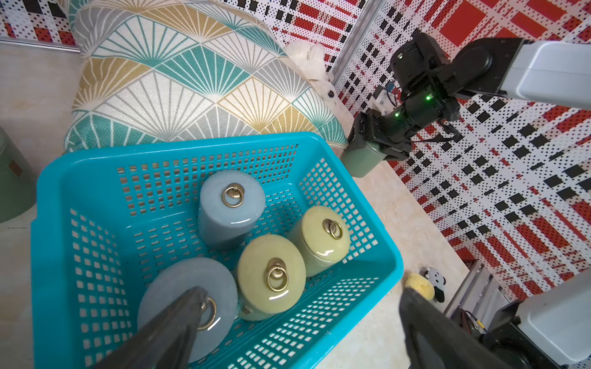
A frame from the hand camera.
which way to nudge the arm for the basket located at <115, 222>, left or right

I'm going with left.

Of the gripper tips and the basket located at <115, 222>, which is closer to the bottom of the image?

The gripper tips are closer to the bottom edge than the basket located at <115, 222>.

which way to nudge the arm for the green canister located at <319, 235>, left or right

I'm going with right.

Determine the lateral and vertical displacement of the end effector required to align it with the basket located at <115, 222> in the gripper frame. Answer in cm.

In the end effector's frame, pointing the fingers straight at the basket located at <115, 222> calls for a shift of 22.5 cm to the left and 6.8 cm down.

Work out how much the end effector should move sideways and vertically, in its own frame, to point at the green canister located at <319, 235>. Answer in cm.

You'd move 2.9 cm to the right and 9.7 cm down.

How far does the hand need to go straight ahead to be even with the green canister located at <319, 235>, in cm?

The green canister located at <319, 235>: 15.6 cm.

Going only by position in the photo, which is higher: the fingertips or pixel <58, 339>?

In the photo, the fingertips appear higher than pixel <58, 339>.

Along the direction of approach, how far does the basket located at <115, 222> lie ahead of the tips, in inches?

Estimated 5.7 in.

